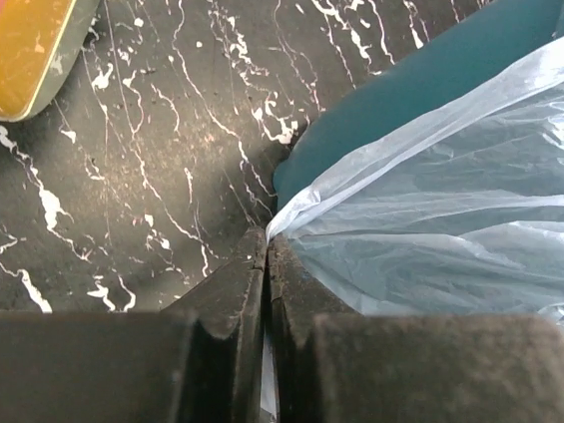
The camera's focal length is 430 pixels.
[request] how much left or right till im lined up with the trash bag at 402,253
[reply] right 43 millimeters
